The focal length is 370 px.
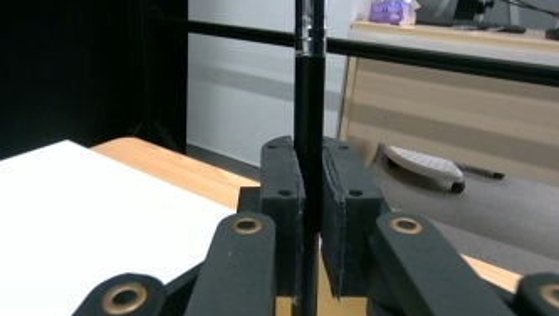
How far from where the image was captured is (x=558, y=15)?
50.92 inches

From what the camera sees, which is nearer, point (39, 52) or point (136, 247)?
point (136, 247)

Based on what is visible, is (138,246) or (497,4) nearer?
(138,246)

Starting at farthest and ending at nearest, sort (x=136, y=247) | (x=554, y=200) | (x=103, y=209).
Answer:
(x=554, y=200) > (x=103, y=209) > (x=136, y=247)

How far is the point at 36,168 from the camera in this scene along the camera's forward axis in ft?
1.395

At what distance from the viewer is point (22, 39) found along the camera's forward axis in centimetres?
110.5

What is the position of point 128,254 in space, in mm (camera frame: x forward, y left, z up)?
(306, 127, -81)

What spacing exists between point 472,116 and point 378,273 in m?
1.269

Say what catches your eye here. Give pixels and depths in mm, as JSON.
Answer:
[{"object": "thin black pen", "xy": [309, 71], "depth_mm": 79}]

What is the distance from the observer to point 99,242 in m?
0.317

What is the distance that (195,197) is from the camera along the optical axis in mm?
395

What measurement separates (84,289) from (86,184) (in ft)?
0.554

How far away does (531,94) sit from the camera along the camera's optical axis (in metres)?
1.067

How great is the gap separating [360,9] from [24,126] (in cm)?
120.5

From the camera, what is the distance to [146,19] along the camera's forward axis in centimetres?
128.6

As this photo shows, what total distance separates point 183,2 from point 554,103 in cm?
121.7

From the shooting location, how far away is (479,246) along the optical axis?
137.2 centimetres

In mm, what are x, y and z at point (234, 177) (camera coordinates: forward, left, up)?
(482, 60, -25)
